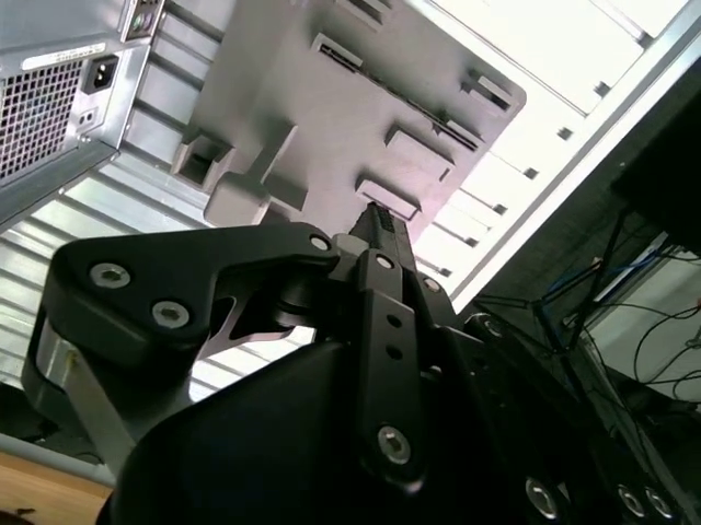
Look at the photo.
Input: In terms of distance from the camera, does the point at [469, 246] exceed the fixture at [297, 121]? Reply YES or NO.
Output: YES
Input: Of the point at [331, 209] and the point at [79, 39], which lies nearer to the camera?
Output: The point at [79, 39]
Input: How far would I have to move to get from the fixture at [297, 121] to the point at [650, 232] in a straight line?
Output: 1202 millimeters
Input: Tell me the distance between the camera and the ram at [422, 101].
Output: 332 millimeters
